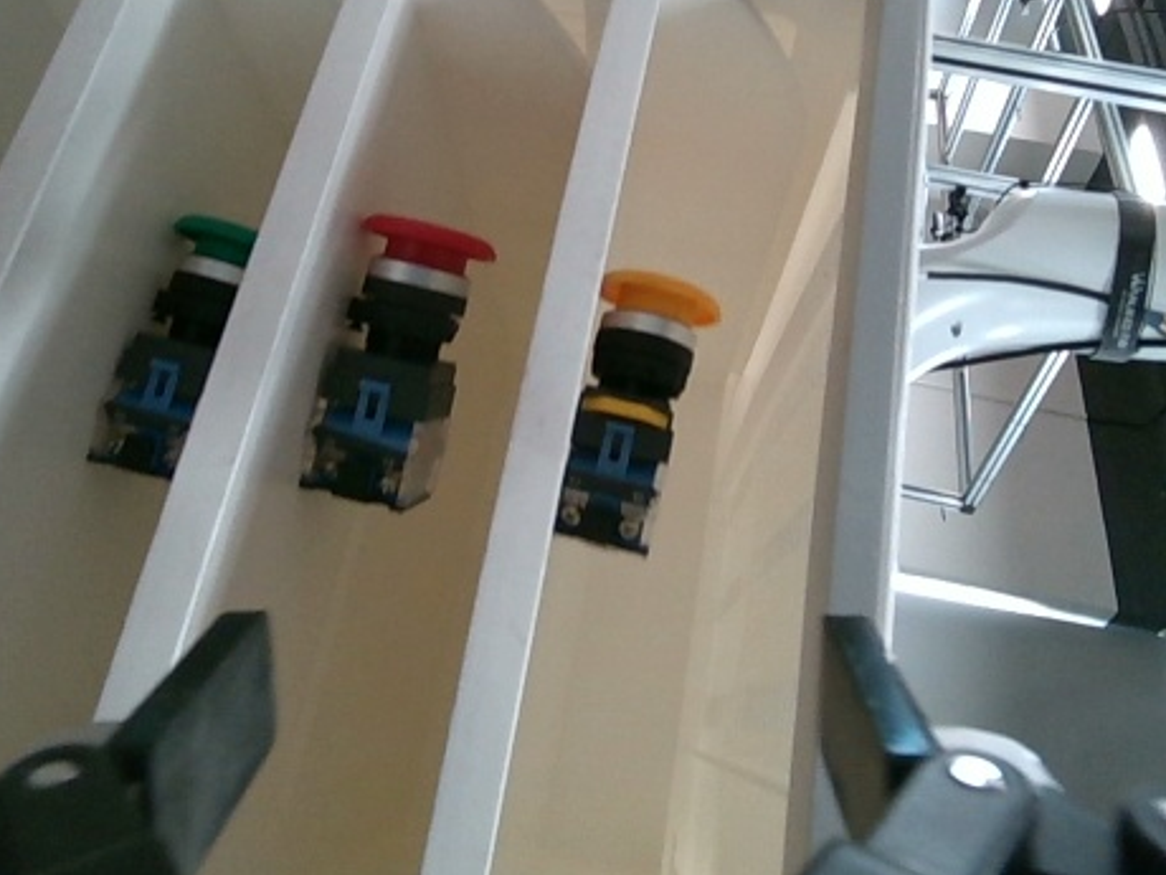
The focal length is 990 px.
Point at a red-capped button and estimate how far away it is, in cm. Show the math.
Location: (424, 242)
Endpoints: (366, 230), (492, 260)
Size in pixels = √((492 - 366)² + (260 - 230)²) = 130 px
Physical size ≈ 3.7 cm
Distance from the camera = focal length · physical size / size in pixels = 990 · 3.7 / 130 = 28.2 cm
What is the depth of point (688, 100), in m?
0.303
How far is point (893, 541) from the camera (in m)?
0.187
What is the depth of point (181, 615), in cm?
19.0
